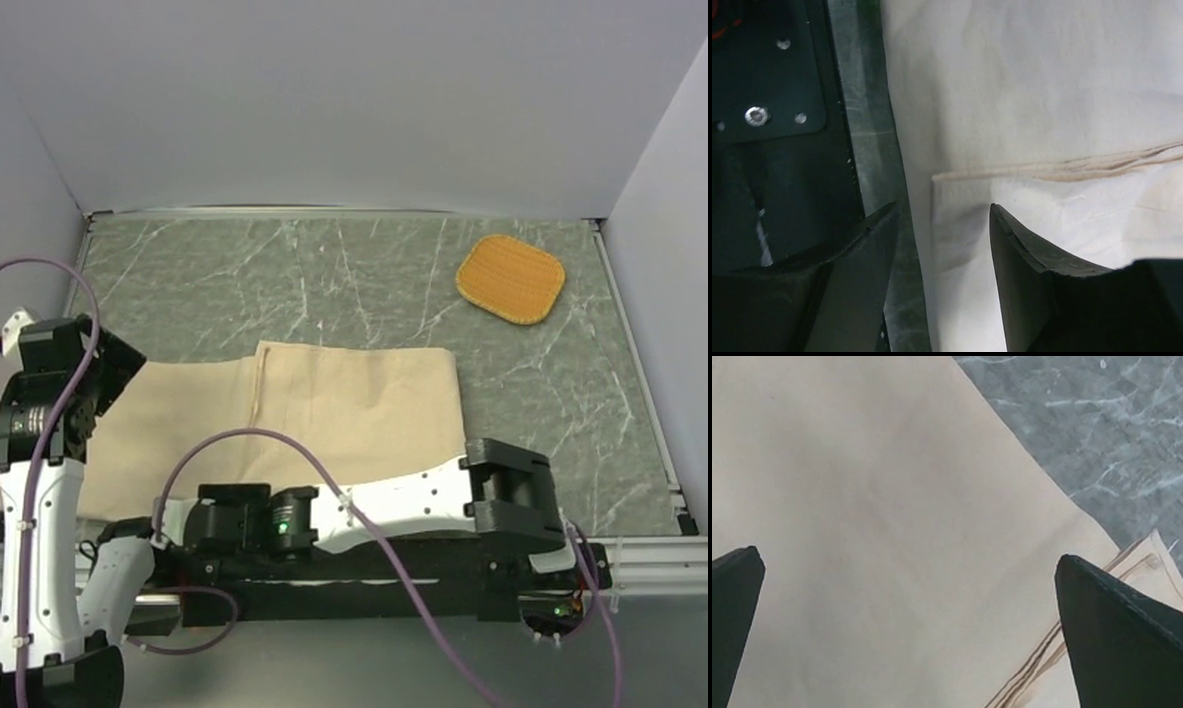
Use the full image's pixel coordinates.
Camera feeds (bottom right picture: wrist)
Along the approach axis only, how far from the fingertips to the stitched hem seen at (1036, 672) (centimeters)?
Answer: Roughly 5.3cm ahead of the tips.
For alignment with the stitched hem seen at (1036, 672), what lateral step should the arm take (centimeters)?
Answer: Should be 7.9cm to the right.
